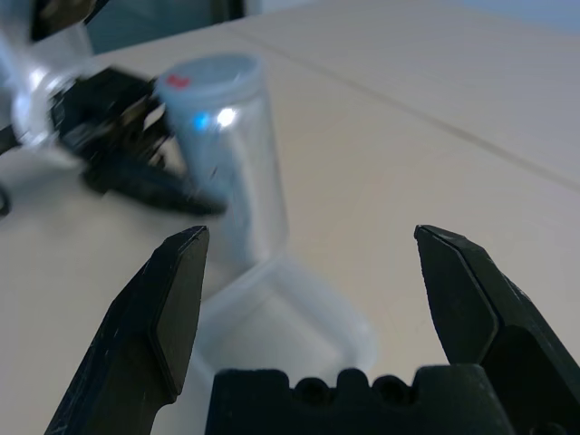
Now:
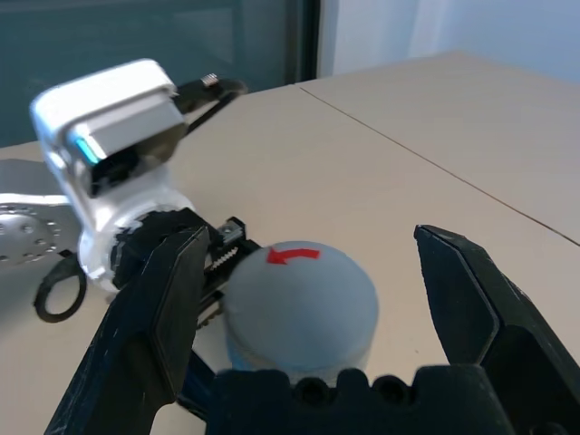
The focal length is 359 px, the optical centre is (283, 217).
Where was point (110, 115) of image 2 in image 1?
out of view
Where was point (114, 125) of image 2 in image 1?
out of view
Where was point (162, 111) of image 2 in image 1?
out of view
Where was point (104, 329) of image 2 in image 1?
on the gripper
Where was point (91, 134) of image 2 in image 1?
out of view
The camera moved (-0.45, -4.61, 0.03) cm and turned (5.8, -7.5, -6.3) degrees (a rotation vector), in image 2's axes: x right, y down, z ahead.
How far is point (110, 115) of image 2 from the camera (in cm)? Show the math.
Same point in image 1: out of view, so can't triangulate
Estimated depth ~ 13.3 cm
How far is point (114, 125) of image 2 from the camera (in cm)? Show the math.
Same point in image 1: out of view, so can't triangulate
Estimated depth ~ 13.4 cm
